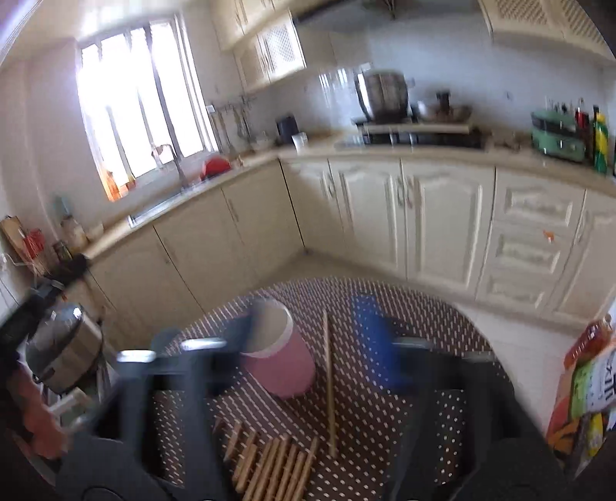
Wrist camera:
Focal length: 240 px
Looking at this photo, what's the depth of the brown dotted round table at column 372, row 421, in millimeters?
207
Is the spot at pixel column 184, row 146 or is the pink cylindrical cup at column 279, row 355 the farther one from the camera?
spot at pixel column 184, row 146
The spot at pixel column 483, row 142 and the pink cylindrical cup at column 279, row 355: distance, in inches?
45.3
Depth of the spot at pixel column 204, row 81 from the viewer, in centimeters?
145.0
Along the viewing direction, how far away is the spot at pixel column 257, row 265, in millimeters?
1525
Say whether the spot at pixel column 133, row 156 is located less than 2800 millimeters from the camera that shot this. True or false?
true
